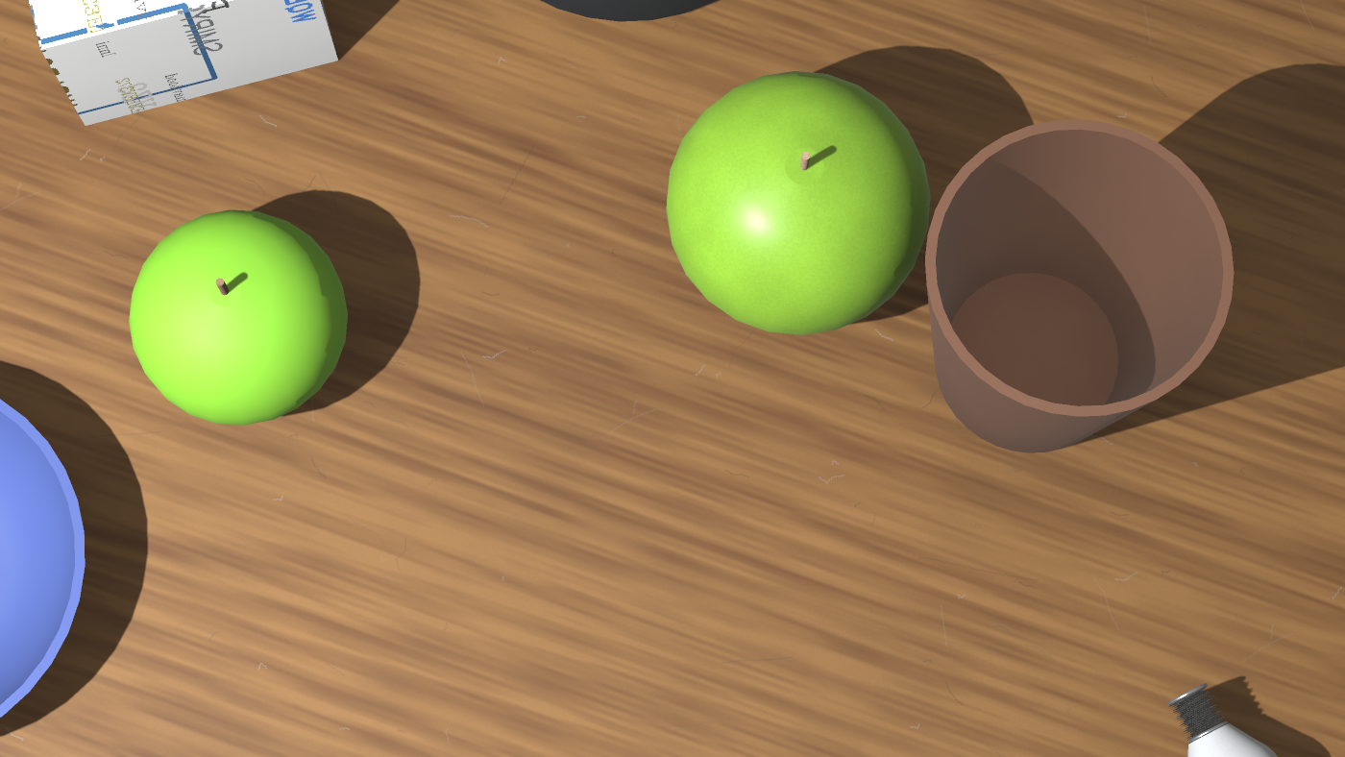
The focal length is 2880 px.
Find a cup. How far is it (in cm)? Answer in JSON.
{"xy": [1071, 281], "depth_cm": 92.1}
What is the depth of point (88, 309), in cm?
92.2
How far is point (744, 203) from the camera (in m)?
0.858
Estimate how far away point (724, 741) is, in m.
0.891
